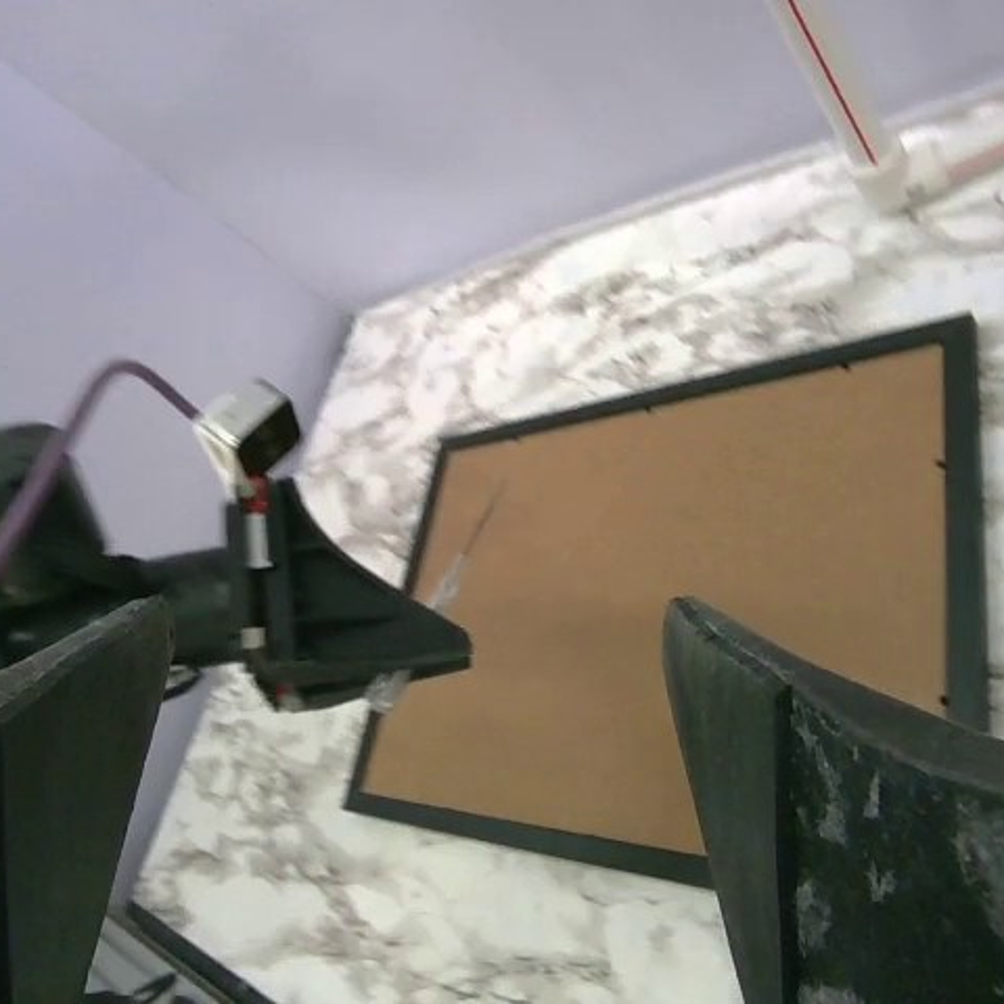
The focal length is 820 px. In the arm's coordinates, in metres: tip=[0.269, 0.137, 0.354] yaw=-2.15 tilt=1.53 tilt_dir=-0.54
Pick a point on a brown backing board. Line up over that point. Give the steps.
Brown backing board: at (800, 492)
Where the gripper would land: (944, 903)
Gap right in the image ≈ -0.004 m
Gap up in the image ≈ 0.233 m
Image right, in the arm's axes = (cos(yaw), sin(yaw)) = (cos(-2.15), sin(-2.15)) = (-0.547, -0.837)
Image up, in the arm's axes = (-sin(yaw), cos(yaw)) = (0.837, -0.547)
Move = gap right · image right + gap up · image up = -0.004 · (-0.547, -0.837) + 0.233 · (0.837, -0.547) = (0.197, -0.124) m
Goal = tip + move = (0.269, 0.137) + (0.197, -0.124) = (0.466, 0.013) m
Length of the move = √(0.197² + (-0.124)²) = 0.233 m
Lined up to begin with (within 0.02 m)? 0.233 ≥ 0.02, so no
